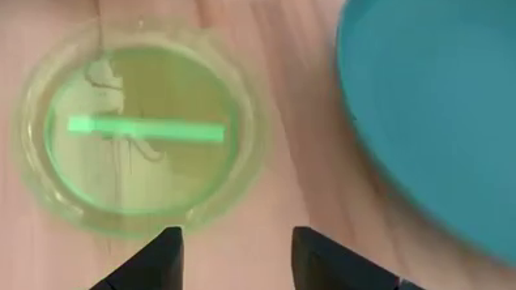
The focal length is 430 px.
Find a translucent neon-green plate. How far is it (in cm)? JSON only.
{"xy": [137, 127], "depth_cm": 26.8}
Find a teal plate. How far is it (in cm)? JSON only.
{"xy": [481, 38], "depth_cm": 32.6}
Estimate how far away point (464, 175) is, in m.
0.276
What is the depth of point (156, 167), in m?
0.258
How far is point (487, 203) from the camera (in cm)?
27.0
